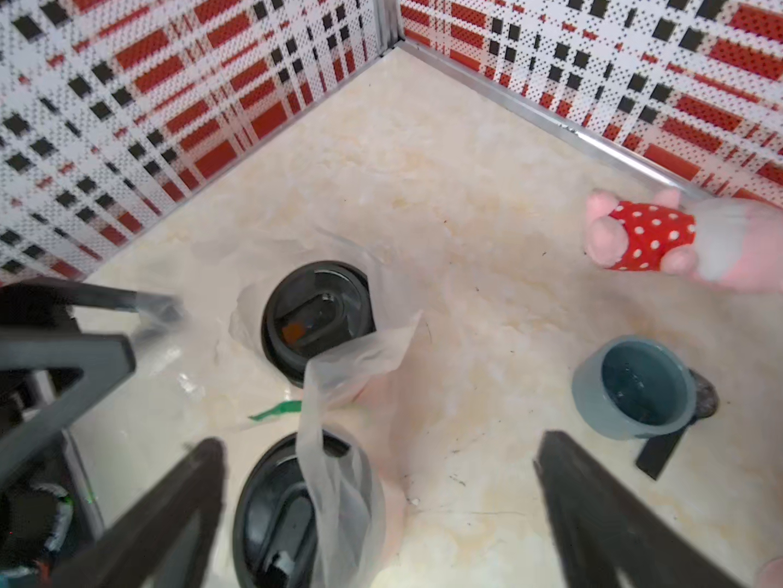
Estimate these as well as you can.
Does the pink plush toy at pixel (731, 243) appear on the left or right relative to the tool tip?
right
In 3D, how far are the fingertips from the grey-blue cup? Use cm.
about 37.2 cm
Distance from the jaw tips to the pink plush toy along the approach axis? Use cm.
about 26.1 cm
